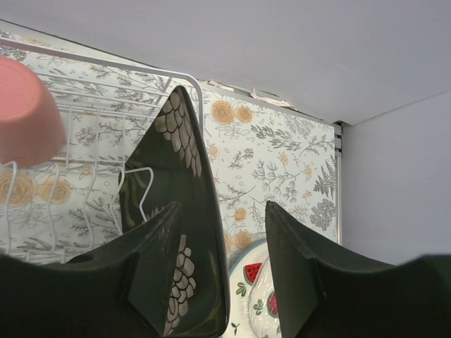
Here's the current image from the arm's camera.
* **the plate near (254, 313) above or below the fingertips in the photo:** Below
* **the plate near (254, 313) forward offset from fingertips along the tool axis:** 21 mm
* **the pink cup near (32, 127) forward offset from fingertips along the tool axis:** 85 mm
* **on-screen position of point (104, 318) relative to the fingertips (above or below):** Below
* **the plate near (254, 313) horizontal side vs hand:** Right
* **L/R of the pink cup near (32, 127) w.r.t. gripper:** Left
